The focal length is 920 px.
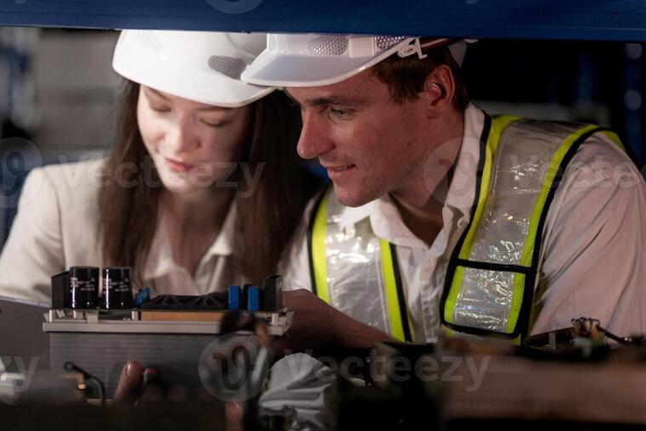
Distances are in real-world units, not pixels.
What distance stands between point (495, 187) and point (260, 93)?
96 cm

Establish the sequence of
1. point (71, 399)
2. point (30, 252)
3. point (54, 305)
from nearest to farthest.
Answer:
point (71, 399) → point (54, 305) → point (30, 252)

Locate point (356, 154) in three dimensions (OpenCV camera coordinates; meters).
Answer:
(0.12, -0.22, 3.28)

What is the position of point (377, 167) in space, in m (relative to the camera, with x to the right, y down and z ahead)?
(0.19, -0.17, 3.29)

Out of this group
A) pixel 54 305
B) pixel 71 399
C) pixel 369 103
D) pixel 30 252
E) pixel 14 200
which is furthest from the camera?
pixel 14 200

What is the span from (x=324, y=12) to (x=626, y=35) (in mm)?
791

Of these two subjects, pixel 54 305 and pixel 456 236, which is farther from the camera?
pixel 456 236

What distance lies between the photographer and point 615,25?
241 cm

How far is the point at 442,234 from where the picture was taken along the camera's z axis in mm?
3229

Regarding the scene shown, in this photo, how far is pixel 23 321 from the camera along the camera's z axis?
7.64ft

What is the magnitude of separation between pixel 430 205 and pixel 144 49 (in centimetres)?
123

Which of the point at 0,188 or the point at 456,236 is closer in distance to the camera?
the point at 456,236

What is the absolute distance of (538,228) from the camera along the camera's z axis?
122 inches

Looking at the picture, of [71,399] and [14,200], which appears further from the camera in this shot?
[14,200]

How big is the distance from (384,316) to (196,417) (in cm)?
199

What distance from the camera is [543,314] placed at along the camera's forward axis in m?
3.08

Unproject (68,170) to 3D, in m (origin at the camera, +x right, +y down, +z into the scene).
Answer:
(-1.12, -0.20, 4.01)

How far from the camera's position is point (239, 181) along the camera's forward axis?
3.77 metres

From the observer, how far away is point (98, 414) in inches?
55.5

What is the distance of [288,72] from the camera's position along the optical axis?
3.01 metres

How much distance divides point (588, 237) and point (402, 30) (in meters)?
1.14

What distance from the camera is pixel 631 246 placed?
3.13 m

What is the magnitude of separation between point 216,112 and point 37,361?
1.65m
